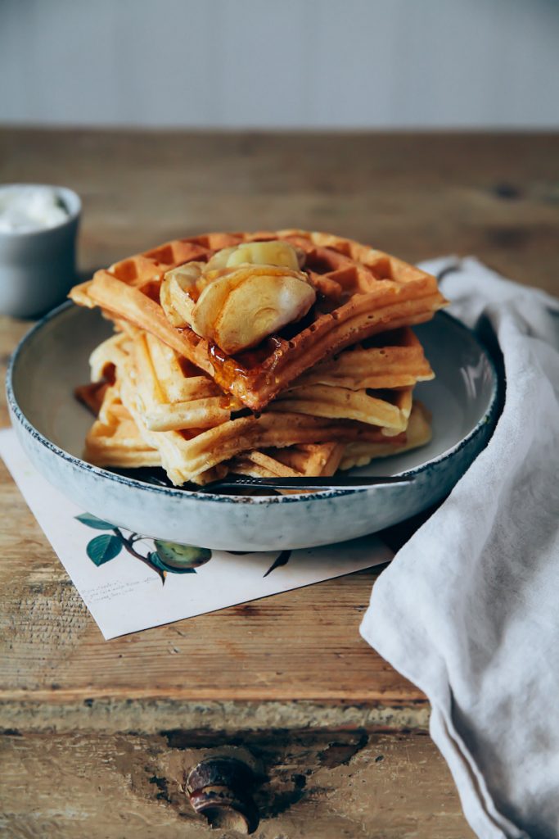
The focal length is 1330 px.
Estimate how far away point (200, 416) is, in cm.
57.9
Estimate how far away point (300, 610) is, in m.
0.563
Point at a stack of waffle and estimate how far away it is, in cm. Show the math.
Pixel: (267, 378)
Opposite edges: (78, 388), (420, 346)
Size in the image = √((420 − 78)² + (388 − 346)²) = 345 px
True size ≈ 15.6 cm
Depth = focal length × true size ÷ size in the image = 1330 × 15.6 ÷ 345 = 60.1 cm
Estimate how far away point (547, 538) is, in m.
0.581
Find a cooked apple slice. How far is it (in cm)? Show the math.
Pixel: (250, 306)
Opposite edges: (192, 326), (309, 284)
Size in the image = √((309 − 192)² + (326 − 284)²) = 124 px
True size ≈ 5.3 cm
Depth = focal length × true size ÷ size in the image = 1330 × 5.3 ÷ 124 = 56.8 cm
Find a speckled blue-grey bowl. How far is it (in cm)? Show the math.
Pixel: (245, 515)
Opposite edges: (20, 438), (476, 455)
Size in the image = √((476 − 20)² + (455 − 438)²) = 456 px
True size ≈ 19.7 cm
Depth = focal length × true size ÷ size in the image = 1330 × 19.7 ÷ 456 = 57.5 cm
